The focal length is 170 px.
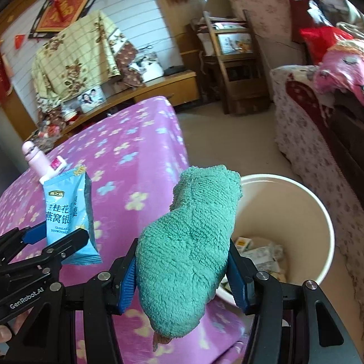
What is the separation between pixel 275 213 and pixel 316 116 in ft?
1.186

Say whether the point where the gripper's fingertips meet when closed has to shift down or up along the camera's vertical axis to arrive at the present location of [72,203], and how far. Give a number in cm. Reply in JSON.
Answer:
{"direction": "up", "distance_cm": 2.7}

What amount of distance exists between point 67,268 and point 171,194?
0.710 ft

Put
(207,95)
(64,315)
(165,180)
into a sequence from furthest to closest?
(207,95), (165,180), (64,315)

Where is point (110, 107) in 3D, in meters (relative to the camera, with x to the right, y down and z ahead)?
(-0.607, -0.656, 1.302)

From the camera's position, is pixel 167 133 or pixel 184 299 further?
pixel 167 133

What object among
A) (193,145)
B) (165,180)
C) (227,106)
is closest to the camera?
(165,180)

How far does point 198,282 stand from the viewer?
0.263ft

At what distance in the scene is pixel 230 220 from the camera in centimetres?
10.5

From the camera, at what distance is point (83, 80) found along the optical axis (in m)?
1.238

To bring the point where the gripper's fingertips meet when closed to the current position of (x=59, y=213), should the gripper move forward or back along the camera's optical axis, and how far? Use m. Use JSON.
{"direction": "forward", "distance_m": 0.034}

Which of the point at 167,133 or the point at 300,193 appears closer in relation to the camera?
the point at 300,193

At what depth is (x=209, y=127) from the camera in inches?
50.59

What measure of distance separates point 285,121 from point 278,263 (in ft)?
2.047

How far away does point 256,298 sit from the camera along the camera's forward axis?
60mm

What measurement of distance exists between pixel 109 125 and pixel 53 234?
59.5 cm

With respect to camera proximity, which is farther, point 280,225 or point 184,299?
point 280,225

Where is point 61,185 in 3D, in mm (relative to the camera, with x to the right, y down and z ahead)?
(-152, 1, 180)

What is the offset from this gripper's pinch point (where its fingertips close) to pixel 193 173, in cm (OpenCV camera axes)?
(0.9, -5.5, 0.8)

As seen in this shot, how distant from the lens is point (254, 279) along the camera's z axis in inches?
2.71

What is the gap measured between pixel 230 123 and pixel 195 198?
4.239ft

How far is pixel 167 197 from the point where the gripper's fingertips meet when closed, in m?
0.141

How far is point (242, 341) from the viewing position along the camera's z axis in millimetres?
274

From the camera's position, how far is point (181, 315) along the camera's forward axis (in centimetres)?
6.9

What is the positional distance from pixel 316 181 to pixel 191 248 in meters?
0.705

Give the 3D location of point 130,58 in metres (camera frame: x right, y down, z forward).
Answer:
(-0.427, -1.068, 1.158)

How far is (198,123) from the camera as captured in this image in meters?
1.374
